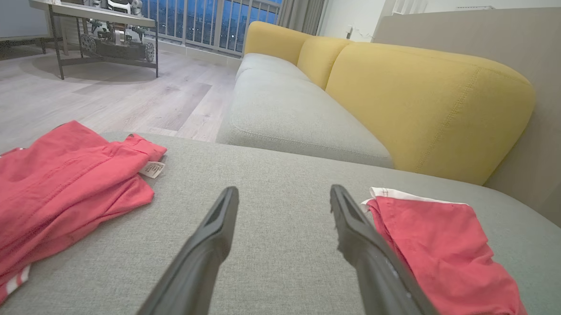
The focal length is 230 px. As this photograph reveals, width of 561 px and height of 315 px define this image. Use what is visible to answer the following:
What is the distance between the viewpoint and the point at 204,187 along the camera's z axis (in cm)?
31.7

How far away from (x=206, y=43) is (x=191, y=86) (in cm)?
188.7

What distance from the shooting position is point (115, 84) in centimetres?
174.7

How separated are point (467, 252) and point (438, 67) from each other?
68.6 cm

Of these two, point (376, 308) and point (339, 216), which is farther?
point (339, 216)

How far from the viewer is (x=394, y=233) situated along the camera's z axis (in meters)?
0.23

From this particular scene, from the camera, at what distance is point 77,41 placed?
233.0 centimetres

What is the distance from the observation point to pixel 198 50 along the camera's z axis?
11.540ft

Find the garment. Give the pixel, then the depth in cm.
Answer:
(447, 250), 24.4 cm

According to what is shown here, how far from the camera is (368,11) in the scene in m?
1.94

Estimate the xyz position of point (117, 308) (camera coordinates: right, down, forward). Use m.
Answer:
(-0.128, 0.118, 0.171)

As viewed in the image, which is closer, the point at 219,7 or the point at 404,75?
the point at 404,75

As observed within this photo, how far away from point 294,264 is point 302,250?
0.02 meters

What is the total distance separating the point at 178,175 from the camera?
0.33 m

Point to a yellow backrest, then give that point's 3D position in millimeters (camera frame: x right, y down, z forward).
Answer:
(425, 106), at (453, -160, 722)

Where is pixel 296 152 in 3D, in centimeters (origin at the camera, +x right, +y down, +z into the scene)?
(4.8, -1.3, 68.0)

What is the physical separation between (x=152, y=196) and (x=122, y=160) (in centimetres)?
5.6

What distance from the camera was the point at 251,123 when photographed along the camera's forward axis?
0.68 m

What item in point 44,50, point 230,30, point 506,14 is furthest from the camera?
point 230,30
